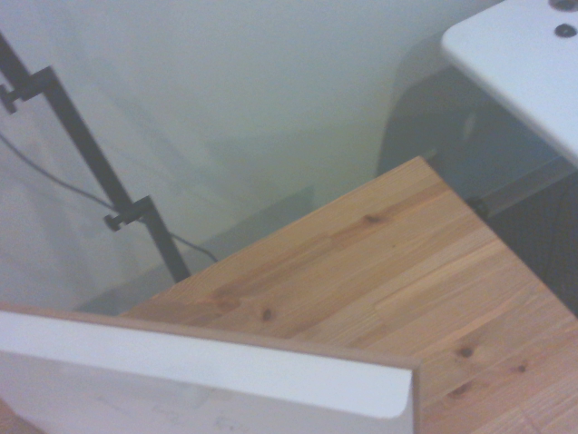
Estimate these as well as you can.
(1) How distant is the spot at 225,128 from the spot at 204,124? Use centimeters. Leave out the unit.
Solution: 4.5
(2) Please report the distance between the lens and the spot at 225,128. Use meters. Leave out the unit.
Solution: 1.042
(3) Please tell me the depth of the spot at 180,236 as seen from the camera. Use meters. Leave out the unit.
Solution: 1.181
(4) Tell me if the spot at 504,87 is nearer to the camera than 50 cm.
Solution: Nope
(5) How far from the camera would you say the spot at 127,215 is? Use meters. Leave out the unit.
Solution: 0.820
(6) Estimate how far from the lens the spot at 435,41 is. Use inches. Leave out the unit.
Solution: 44.2
